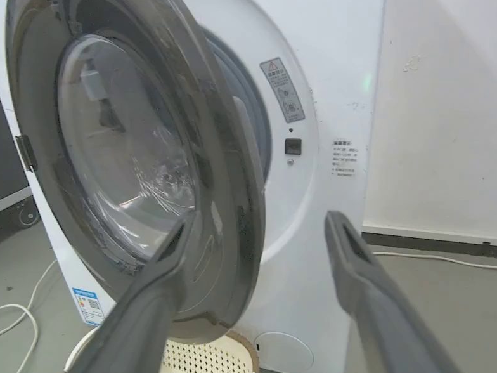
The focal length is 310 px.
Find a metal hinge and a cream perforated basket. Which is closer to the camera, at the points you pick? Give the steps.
Metal hinge: pixel (23, 142), depth: about 50.0 cm
Cream perforated basket: pixel (209, 372), depth: about 61.1 cm
Depths: 50.0 < 61.1
Closer: metal hinge
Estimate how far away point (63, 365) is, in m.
0.660
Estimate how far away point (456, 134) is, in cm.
81.8
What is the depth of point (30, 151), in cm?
50.8
